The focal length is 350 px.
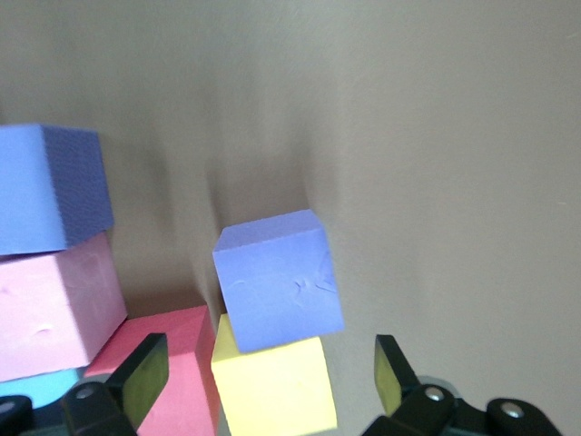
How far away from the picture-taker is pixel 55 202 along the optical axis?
0.168 metres

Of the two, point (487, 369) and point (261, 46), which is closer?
point (261, 46)

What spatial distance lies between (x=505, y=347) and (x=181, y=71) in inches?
12.20

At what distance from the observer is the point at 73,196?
7.22 inches

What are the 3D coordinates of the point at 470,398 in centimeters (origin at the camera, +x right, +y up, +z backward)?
(14.3, -14.2, -28.1)

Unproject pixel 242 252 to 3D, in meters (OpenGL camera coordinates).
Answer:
(-0.024, -0.014, -0.169)

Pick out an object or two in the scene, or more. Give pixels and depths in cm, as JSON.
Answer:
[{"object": "purple block", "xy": [277, 281], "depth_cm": 17.3}]

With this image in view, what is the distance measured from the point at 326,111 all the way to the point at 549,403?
29.9 cm

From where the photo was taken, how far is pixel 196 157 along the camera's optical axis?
0.226m

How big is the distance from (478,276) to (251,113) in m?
0.202

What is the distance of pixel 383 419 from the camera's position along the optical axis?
3.41 inches

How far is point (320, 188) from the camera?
0.237m

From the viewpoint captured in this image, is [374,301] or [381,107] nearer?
[381,107]

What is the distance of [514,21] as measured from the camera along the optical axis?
0.228 meters

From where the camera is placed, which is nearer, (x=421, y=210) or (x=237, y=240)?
(x=237, y=240)

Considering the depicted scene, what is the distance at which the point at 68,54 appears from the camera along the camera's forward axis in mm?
208

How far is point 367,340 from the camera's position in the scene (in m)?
0.263

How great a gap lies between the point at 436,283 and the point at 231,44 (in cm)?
21.6
